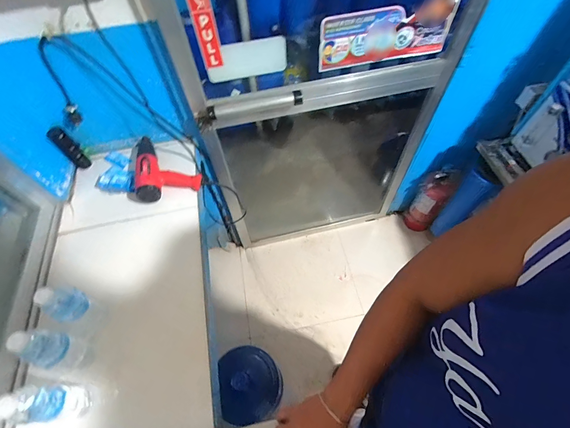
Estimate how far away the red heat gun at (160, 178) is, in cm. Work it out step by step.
Opposite edges: (134, 175), (202, 175)
Actual size ~ 21.9 cm
Apparent size = 202 - 134 = 68 px
Focal length ~ 300 px
Depth = focal length * actual size / apparent size = 300 * 21.9 / 68 = 96.6 cm
